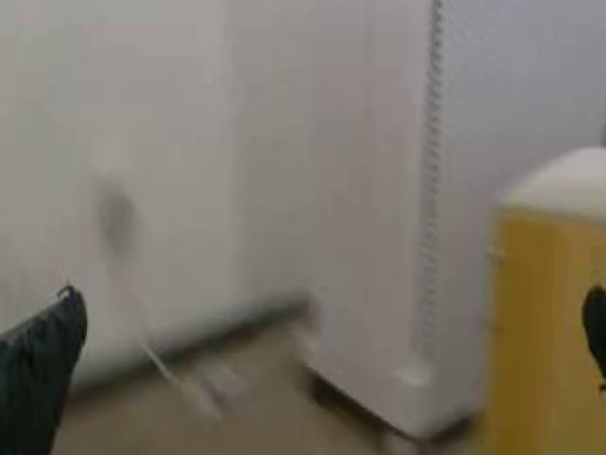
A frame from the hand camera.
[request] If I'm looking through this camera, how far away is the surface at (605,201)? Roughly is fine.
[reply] 62 cm
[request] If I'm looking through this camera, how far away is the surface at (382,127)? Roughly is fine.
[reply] 93 cm
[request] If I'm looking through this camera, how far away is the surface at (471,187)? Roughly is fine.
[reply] 97 cm
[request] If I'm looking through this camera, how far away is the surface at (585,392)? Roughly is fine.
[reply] 62 cm
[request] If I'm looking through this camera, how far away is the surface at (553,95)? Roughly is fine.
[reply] 107 cm
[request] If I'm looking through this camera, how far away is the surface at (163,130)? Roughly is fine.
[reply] 125 cm
